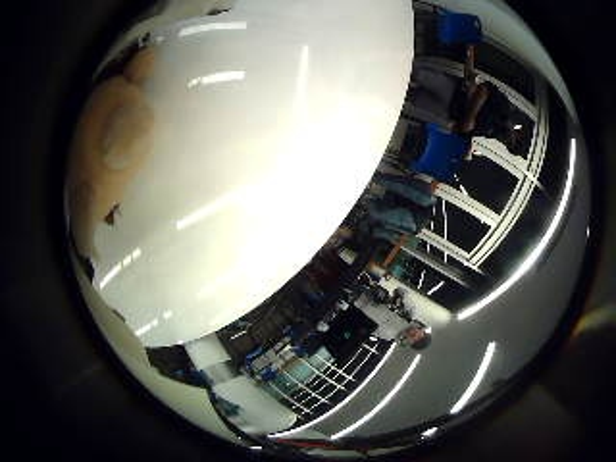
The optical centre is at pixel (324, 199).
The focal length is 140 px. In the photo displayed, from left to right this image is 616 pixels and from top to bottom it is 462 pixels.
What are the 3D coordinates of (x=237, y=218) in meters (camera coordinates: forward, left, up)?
(0.141, 0.097, -0.024)

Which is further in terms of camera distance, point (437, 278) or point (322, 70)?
point (437, 278)

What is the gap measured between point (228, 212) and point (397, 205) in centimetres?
142.8

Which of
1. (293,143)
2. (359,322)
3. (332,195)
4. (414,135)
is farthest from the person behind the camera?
(414,135)

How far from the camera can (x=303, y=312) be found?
95.9 centimetres

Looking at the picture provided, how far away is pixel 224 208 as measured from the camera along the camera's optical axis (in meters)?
0.124

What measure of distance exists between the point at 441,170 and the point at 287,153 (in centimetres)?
143.8

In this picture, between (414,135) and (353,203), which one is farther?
(414,135)

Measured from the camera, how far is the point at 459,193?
182.5 cm

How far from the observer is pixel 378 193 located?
8.419 feet

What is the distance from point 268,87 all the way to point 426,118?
2.516 m

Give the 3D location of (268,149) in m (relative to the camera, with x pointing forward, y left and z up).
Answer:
(0.135, 0.059, 0.048)

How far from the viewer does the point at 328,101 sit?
160 millimetres

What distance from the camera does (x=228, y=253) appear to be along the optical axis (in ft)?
0.484

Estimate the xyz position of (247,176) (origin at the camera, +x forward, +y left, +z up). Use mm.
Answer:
(131, 78, 20)

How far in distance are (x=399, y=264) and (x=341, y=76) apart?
7.728 m

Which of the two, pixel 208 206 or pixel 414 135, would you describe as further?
pixel 414 135

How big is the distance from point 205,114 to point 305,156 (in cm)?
12.0

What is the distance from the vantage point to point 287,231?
0.222 meters

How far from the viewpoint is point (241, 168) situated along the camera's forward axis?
0.401ft

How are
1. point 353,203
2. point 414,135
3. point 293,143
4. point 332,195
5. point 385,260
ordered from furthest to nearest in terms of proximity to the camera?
1. point 385,260
2. point 414,135
3. point 353,203
4. point 332,195
5. point 293,143

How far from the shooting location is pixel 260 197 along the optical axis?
6.07 inches

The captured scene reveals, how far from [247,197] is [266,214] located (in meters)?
0.039
